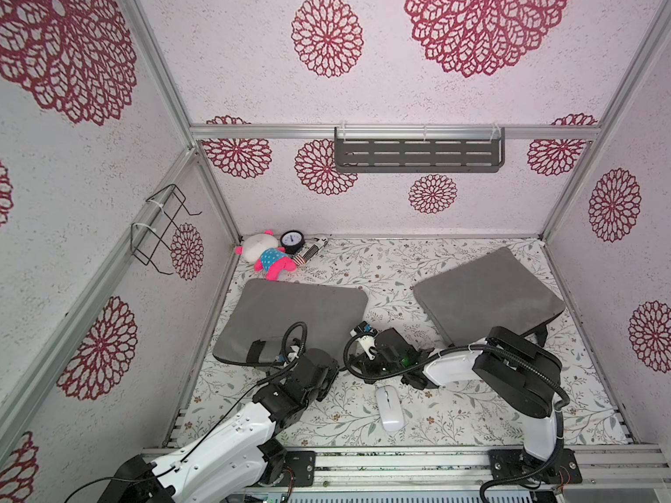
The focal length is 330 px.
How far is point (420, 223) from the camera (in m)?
1.250
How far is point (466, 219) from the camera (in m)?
1.234
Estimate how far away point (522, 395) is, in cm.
49.8
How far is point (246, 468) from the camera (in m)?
0.595
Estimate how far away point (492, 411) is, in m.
0.840
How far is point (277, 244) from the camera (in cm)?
115.0
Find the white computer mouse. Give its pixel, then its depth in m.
(391, 412), 0.821 m
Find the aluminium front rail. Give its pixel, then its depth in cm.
(338, 466), 76.8 cm
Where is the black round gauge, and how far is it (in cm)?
(293, 240), 119.6 cm
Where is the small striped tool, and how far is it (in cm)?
(299, 259), 112.5 cm
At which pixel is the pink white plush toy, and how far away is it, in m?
(263, 249), 1.109 m
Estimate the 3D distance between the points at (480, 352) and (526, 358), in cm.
7.0
